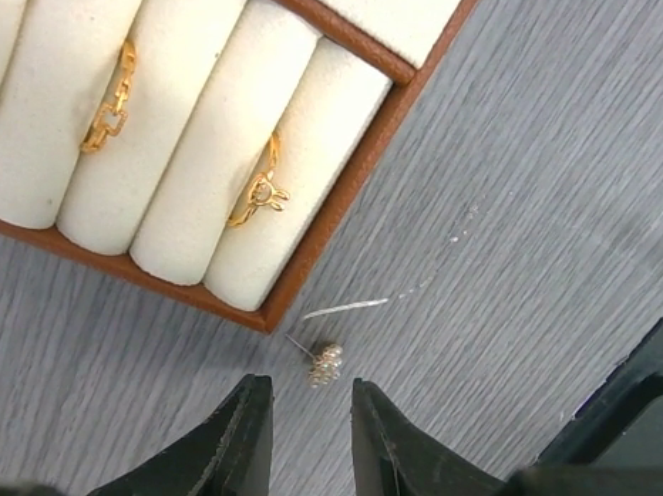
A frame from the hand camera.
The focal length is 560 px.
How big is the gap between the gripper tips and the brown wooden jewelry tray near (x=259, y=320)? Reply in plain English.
The distance separating the brown wooden jewelry tray from the fingertips is 3.3 centimetres.
